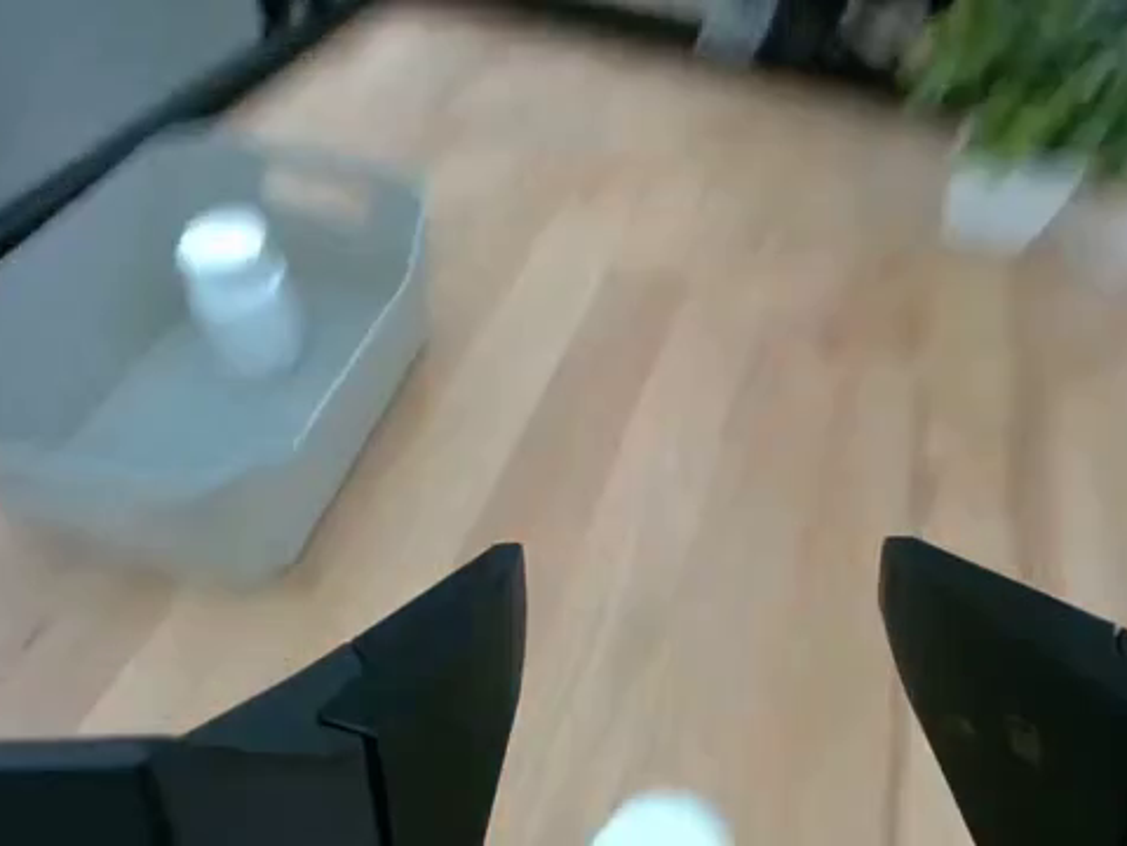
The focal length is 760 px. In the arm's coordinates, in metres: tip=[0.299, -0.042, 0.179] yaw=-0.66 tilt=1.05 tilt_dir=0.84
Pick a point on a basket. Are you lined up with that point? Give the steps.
Basket: at (151, 447)
Spot straight below the gripper: below the image
Gap right in the image ≈ -0.202 m
Gap up in the image ≈ 0.156 m
Image right, in the arm's axes = (cos(yaw), sin(yaw)) = (cos(-0.66), sin(-0.66)) = (0.790, -0.613)
Image up, in the arm's axes = (-sin(yaw), cos(yaw)) = (0.613, 0.790)
Move = gap right × image right + gap up × image up = -0.202 × (0.790, -0.613) + 0.156 × (0.613, 0.790) = (-0.064, 0.247) m
Goal = tip + move = (0.299, -0.042) + (-0.064, 0.247) = (0.235, 0.205) m
Distance to move = √((-0.064)² + 0.247²) = 0.255 m
Lined up (within 0.02 m)? 0.255 ≥ 0.02, so no
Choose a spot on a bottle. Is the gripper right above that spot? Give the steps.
Bottle: at (231, 280)
Spot straight below the gripper: below the image
Gap right in the image ≈ -0.168 m
Gap up in the image ≈ 0.205 m
Image right, in the arm's axes = (cos(yaw), sin(yaw)) = (cos(-0.66), sin(-0.66)) = (0.790, -0.613)
Image up, in the arm's axes = (-sin(yaw), cos(yaw)) = (0.613, 0.790)
Move = gap right × image right + gap up × image up = -0.168 × (0.790, -0.613) + 0.205 × (0.613, 0.790) = (-0.007, 0.265) m
Goal = tip + move = (0.299, -0.042) + (-0.007, 0.265) = (0.292, 0.223) m
Distance to move = √((-0.007)² + 0.265²) = 0.265 m
Lined up (within 0.02 m)? 0.265 ≥ 0.02, so no
